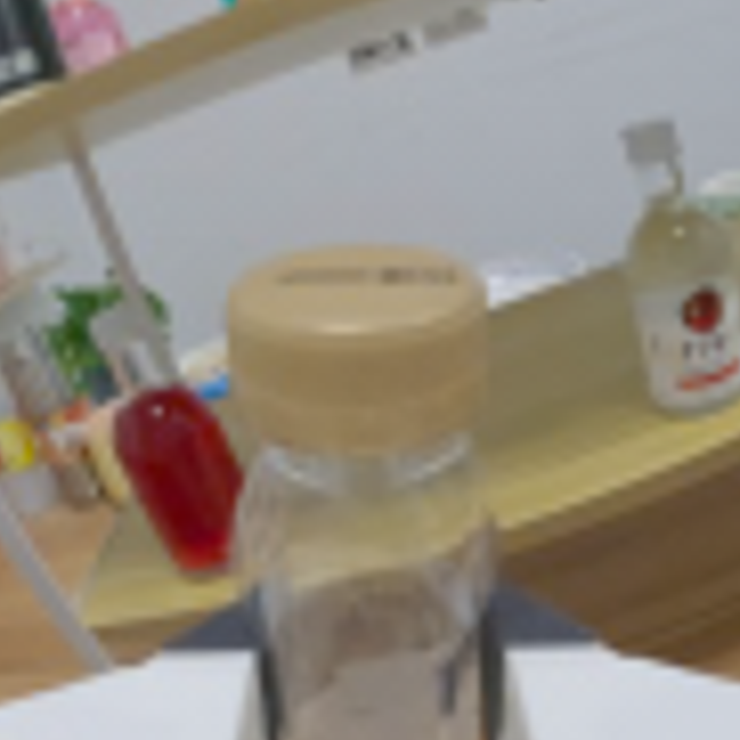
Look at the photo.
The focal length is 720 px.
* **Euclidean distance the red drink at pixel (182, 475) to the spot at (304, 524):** 151 mm
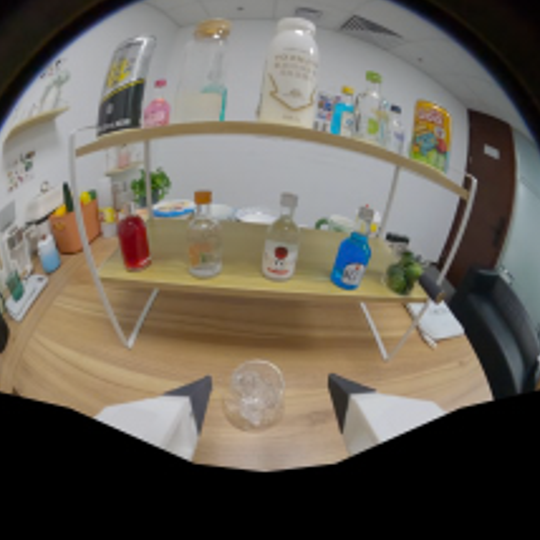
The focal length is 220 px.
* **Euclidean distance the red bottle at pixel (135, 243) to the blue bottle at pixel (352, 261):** 254 mm
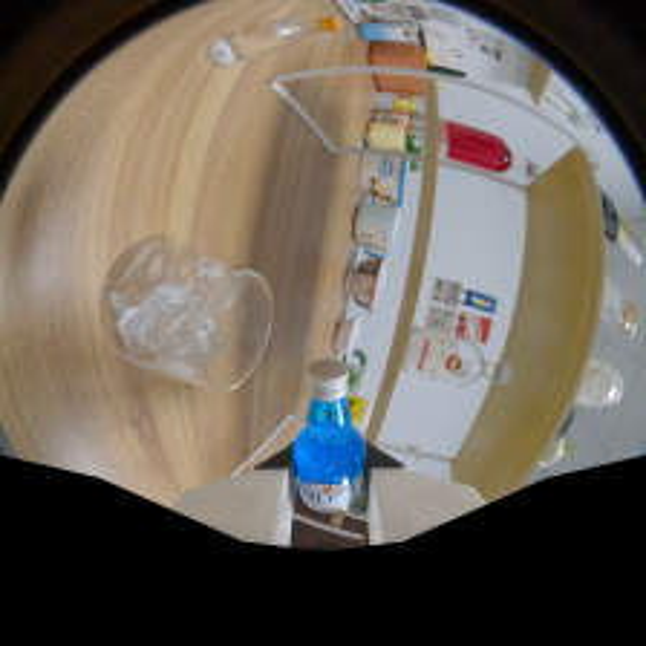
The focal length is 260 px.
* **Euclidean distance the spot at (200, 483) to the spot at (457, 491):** 274 mm
